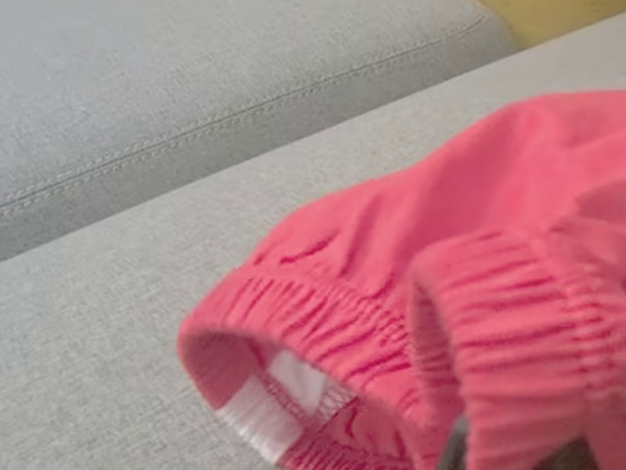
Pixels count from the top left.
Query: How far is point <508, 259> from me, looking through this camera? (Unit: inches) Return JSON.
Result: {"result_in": 3.4}
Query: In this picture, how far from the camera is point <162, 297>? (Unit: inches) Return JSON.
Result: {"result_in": 11.3}
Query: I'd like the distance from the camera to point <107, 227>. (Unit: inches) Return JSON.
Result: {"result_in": 14.6}
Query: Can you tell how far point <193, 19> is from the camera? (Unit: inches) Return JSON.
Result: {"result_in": 26.2}
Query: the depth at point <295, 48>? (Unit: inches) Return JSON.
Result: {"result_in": 23.9}
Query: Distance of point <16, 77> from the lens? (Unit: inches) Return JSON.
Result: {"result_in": 24.8}
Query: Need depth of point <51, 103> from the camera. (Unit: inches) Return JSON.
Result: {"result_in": 23.0}
